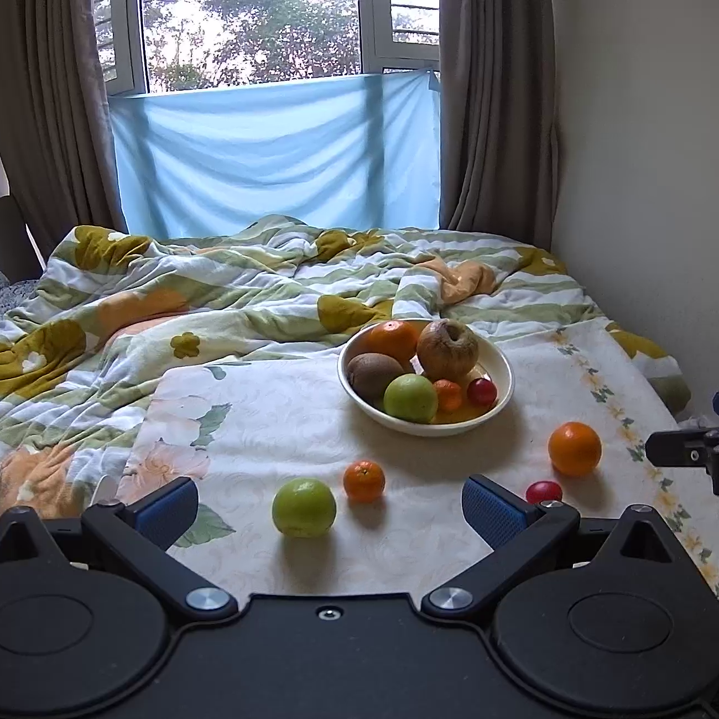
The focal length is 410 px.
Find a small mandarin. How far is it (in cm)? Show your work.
Pixel: (364, 479)
Opposite edges: (364, 460), (364, 504)
Size in pixels = 504 − 460 = 44 px
Actual size ≈ 3.8 cm
Distance = focal length × actual size ÷ size in pixels = 410 × 3.8 ÷ 44 = 35.4 cm
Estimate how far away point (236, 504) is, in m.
0.356
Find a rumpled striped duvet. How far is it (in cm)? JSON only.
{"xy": [163, 311], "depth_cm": 94.5}
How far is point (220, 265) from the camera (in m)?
1.016
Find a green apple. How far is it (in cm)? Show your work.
Pixel: (305, 506)
Opposite edges: (271, 508), (336, 508)
Size in pixels = 336 − 271 = 65 px
Actual size ≈ 5.0 cm
Distance = focal length × actual size ÷ size in pixels = 410 × 5.0 ÷ 65 = 31.5 cm
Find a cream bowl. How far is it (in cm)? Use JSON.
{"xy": [498, 360], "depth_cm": 45.6}
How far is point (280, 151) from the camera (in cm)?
139.0
